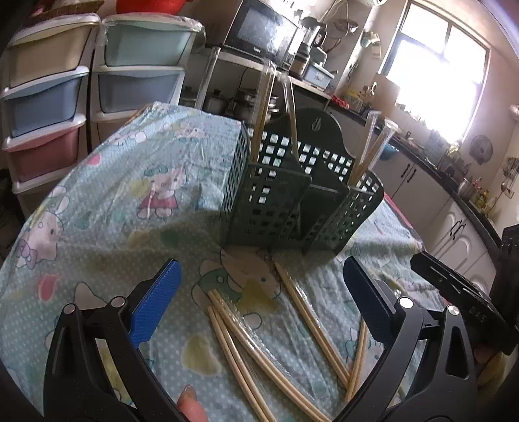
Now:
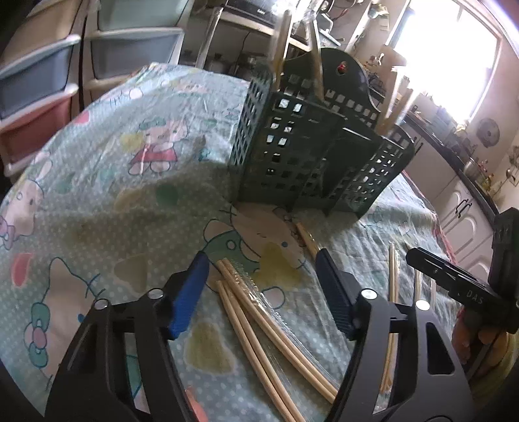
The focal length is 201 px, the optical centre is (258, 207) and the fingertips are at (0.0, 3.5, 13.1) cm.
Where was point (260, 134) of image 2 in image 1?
[241, 194]
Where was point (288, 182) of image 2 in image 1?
[267, 229]
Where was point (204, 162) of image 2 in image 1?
[200, 211]
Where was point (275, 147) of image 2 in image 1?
[254, 204]
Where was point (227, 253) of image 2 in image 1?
[216, 286]
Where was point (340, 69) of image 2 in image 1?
[315, 126]
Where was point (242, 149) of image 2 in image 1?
[229, 203]
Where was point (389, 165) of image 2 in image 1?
[359, 208]
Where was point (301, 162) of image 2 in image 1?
[276, 214]
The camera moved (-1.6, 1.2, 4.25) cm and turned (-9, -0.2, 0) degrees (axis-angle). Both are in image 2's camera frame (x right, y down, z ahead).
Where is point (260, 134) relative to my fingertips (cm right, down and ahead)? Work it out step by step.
In image 1: (241, 194)
Lens distortion: too large to triangulate
Depth by eye: about 13.3 cm
Right of the camera: about 0.1 cm
Down from the camera: about -5.1 cm
Offset = (right, down, depth) - fingertips = (0.1, -5.1, 13.3) - (0.0, 3.5, 13.1) = (0.1, -8.6, 0.2) cm
Would closing now pinch that exact spot? no
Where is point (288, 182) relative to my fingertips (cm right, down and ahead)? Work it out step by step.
In image 1: (267, 229)
Lens distortion: small
Corrected for the turn = (267, 229) rotated by (9, 0.2, 0) degrees = (268, 197)
Shift in x = 268 - 288 = -20 px
Pixels from centre = 268 - 258 = 10 px
Depth = (focal length * move right - pixels from centre * move ahead) / shift = (201 * (-1.6) - 10 * 4.25) / (-20) = (-321.6 - 42.5) / (-20) = -364.1 / (-20) = 18.2 cm
Right of the camera = (x - centre x) * depth / focal length = (288 - 258) * 18.2 / 201 = 2.7 cm
Down from the camera = (y - centre y) * depth / focal length = (182 - 207) * 18.2 / 201 = -2.3 cm
Offset = (right, down, depth) - fingertips = (2.7, -2.3, 18.2) - (0.0, 3.5, 13.1) = (2.7, -5.8, 5.1) cm
Would closing now pinch that exact spot? no
